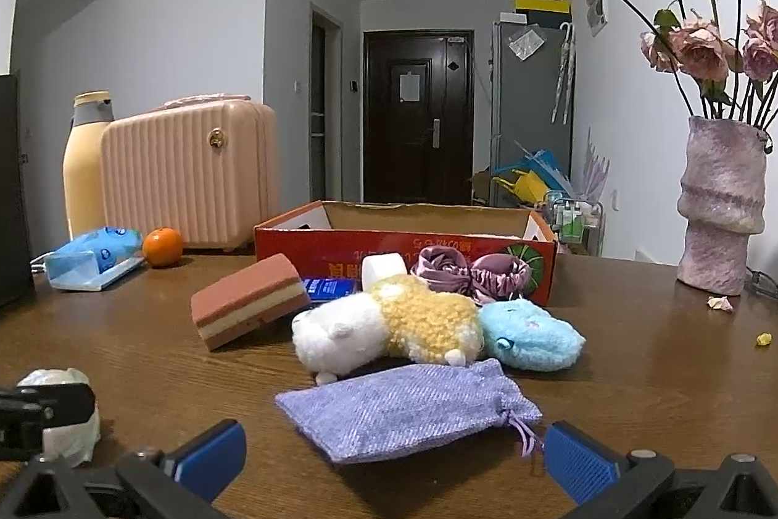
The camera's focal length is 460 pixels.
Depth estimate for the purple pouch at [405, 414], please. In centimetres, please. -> Looks like 22.4 cm.
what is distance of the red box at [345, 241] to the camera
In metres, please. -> I'd estimate 0.479 m.
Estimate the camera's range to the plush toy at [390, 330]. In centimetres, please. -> It's about 33.1 cm away.
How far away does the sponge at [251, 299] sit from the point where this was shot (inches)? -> Looks like 14.5 in.
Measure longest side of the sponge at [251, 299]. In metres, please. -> around 0.097 m
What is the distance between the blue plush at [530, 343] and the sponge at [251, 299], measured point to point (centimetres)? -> I get 22.4 cm.
